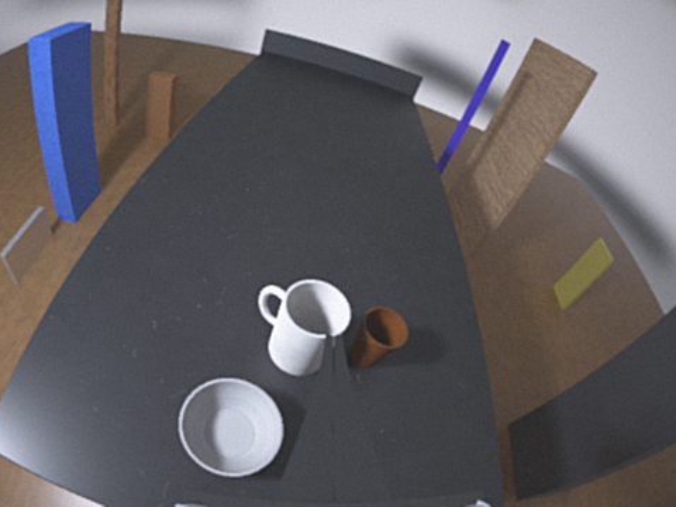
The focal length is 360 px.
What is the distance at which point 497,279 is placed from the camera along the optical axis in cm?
237.2

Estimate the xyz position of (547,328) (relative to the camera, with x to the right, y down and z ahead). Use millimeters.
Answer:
(1460, 523, 2183)

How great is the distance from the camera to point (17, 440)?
10.83 inches

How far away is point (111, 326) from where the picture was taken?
1.427 ft

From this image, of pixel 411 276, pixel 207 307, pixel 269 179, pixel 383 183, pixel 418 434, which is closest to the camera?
pixel 418 434

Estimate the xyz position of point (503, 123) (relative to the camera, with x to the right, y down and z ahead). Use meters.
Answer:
(1.036, -0.810, 1.984)

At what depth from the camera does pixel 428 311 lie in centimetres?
64.7

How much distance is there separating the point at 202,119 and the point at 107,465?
840mm

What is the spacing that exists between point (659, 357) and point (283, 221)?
52.25 inches

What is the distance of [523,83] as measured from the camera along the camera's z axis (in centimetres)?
180.9

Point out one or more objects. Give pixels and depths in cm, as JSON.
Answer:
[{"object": "cup", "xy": [382, 331], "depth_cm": 53.3}, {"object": "mug", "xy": [309, 314], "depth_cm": 51.9}, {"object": "bowl", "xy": [230, 427], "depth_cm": 40.0}]

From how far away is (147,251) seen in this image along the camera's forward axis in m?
0.54

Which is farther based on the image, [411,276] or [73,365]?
[411,276]

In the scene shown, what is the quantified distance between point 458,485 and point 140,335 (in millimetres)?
504

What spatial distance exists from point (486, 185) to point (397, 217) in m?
1.50

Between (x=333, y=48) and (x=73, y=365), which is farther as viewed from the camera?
(x=333, y=48)

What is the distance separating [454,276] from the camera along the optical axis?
74.0 cm

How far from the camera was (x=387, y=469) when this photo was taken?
1.386 feet
